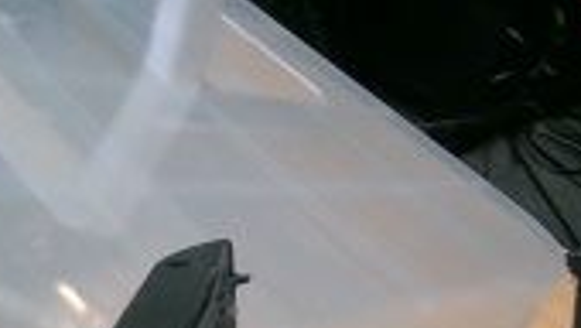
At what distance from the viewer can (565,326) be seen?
1.459 ft

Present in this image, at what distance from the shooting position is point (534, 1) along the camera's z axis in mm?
1716

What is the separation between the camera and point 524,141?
1929 millimetres

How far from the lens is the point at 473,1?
165.3 cm

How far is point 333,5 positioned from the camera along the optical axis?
5.407 feet

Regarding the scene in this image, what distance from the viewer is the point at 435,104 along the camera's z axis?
181.3 cm

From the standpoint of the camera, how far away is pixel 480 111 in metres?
1.810

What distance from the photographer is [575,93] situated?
2.073m
